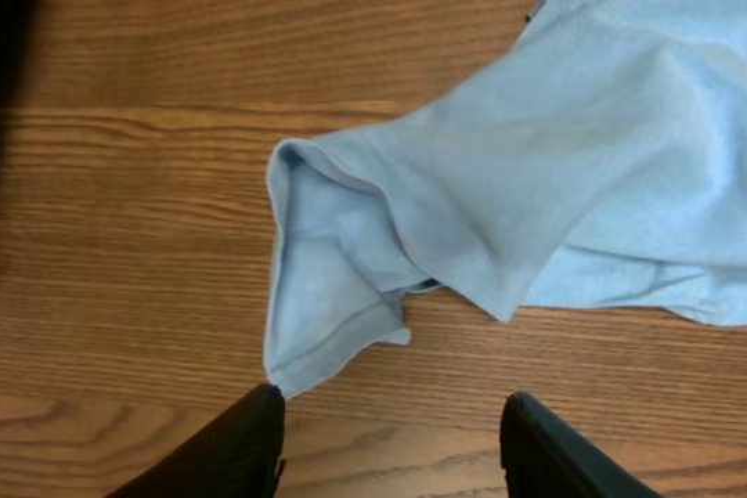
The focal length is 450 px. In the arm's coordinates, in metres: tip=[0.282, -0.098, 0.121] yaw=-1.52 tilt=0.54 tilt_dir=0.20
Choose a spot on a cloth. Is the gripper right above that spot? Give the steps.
Cloth: at (610, 179)
Spot straight below the gripper: (415, 337)
Gap right in the picture ≈ 0.081 m
Gap up in the picture ≈ 0.070 m
Picture right, in the arm's axes = (cos(yaw), sin(yaw)) = (cos(-1.52), sin(-1.52)) = (0.051, -0.999)
Picture up, in the arm's axes = (-sin(yaw), cos(yaw)) = (0.999, 0.051)
Move = gap right × picture right + gap up × picture up = 0.081 × (0.051, -0.999) + 0.070 × (0.999, 0.051) = (0.074, -0.077) m
Goal = tip + move = (0.282, -0.098) + (0.074, -0.077) = (0.356, -0.175) m
Length of the move = √(0.074² + (-0.077)²) = 0.107 m
Lined up (within 0.02 m)? 0.107 ≥ 0.02, so no
